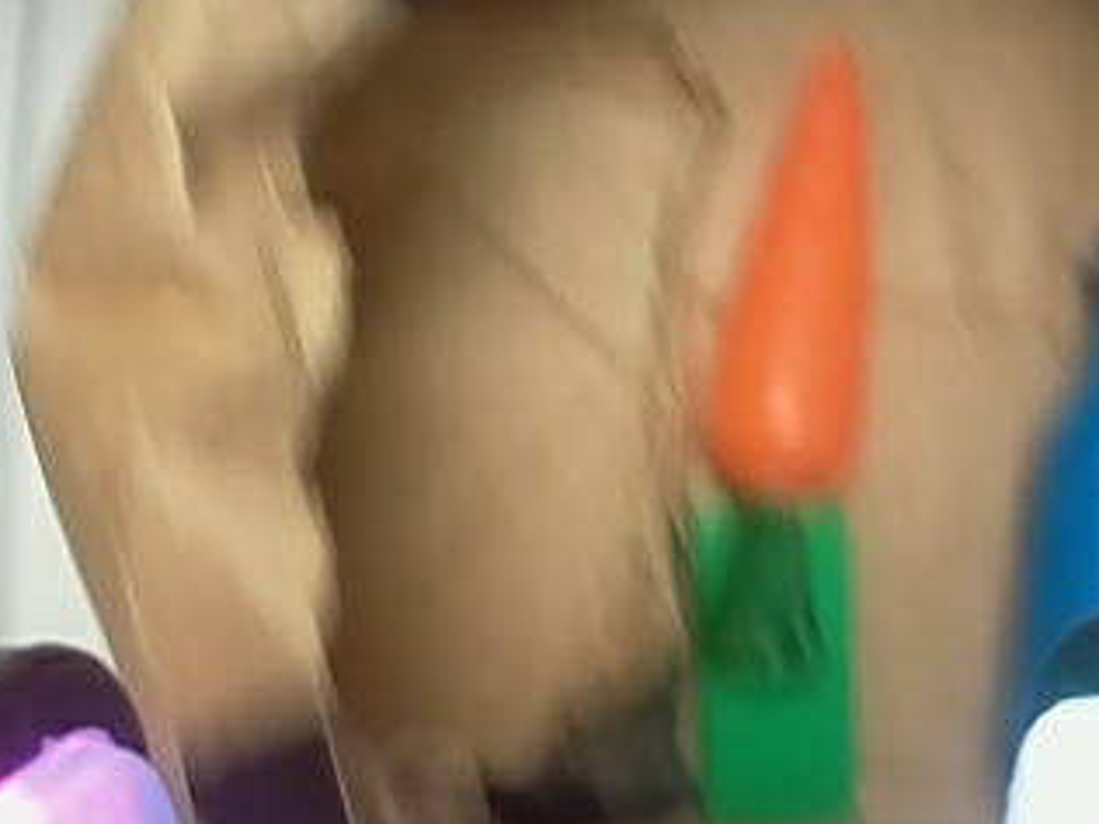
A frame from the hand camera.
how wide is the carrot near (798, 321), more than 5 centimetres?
No
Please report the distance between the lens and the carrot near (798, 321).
Approximately 21.8 centimetres
